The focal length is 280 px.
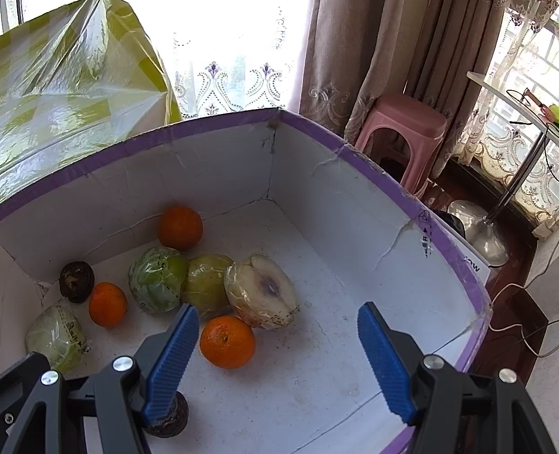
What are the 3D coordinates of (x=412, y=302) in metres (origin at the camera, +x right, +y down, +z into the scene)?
(0.100, 0.056, 0.185)

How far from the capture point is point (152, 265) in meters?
0.199

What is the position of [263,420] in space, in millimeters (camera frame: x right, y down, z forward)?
(-12, 143, 168)

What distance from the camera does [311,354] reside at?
20.7 centimetres

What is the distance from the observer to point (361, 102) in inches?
35.82

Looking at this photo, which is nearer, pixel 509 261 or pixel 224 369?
pixel 224 369

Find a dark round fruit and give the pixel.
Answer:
(168, 419)

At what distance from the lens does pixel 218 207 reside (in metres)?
0.291

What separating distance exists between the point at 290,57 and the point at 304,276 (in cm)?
95.6

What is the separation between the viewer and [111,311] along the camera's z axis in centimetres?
18.5

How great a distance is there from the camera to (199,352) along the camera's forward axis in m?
0.199

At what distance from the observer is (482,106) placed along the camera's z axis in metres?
1.014

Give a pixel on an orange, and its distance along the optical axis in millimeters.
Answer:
(228, 341), 179 millimeters

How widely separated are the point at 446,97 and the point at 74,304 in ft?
4.768

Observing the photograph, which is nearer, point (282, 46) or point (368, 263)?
point (368, 263)

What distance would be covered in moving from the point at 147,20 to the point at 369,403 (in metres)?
0.987

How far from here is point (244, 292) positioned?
0.621ft

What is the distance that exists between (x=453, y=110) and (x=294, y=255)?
4.126 ft

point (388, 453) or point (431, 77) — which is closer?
point (388, 453)
